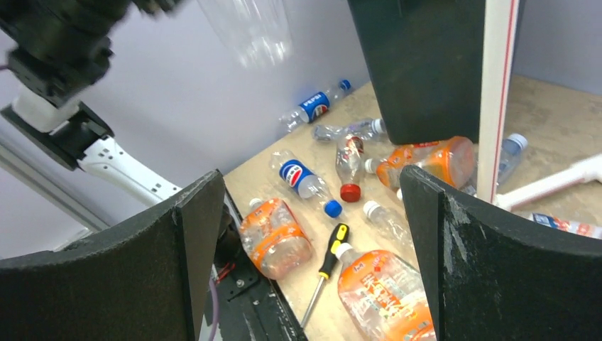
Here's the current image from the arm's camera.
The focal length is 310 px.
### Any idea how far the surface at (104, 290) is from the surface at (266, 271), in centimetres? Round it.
47 centimetres

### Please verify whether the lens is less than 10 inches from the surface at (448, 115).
no

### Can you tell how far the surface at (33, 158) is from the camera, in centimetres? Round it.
57 centimetres

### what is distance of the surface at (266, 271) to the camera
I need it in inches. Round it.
20 inches

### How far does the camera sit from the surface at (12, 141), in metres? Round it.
0.55 metres

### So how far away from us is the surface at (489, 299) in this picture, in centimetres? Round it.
8 centimetres

